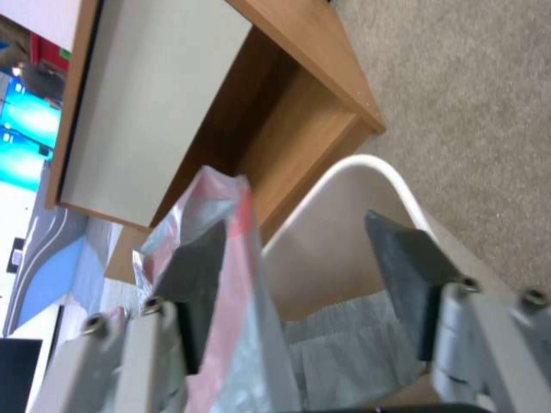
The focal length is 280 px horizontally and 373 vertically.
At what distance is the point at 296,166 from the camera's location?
1.915 feet

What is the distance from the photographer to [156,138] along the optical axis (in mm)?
439

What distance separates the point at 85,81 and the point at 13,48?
40.99 inches

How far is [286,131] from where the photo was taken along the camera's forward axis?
0.632 metres

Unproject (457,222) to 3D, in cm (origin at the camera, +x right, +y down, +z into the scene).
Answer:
(25.6, 1.6, 39.2)

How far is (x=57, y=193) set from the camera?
445 mm

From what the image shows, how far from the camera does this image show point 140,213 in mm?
540

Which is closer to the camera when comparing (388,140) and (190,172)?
(388,140)

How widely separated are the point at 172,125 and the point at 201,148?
0.330 metres

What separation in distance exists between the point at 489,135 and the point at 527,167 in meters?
0.056

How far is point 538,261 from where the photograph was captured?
0.317 m

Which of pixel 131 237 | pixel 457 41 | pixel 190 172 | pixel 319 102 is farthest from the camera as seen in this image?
pixel 131 237

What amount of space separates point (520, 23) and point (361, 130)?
0.242 metres

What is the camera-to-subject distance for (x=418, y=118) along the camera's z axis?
0.471m

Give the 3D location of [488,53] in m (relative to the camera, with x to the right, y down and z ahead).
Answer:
(0.312, -0.169, 0.408)

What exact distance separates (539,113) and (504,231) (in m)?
0.119

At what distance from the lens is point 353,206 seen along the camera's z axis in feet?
0.782

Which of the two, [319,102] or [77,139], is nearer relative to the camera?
[77,139]

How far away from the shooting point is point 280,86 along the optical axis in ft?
2.256

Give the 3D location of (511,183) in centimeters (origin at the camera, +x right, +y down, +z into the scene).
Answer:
(30.0, -2.2, 35.4)

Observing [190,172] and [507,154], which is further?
[190,172]

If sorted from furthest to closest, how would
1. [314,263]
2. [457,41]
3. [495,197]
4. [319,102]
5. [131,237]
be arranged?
[131,237] → [319,102] → [457,41] → [495,197] → [314,263]

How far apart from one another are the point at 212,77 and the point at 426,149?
34.2 centimetres
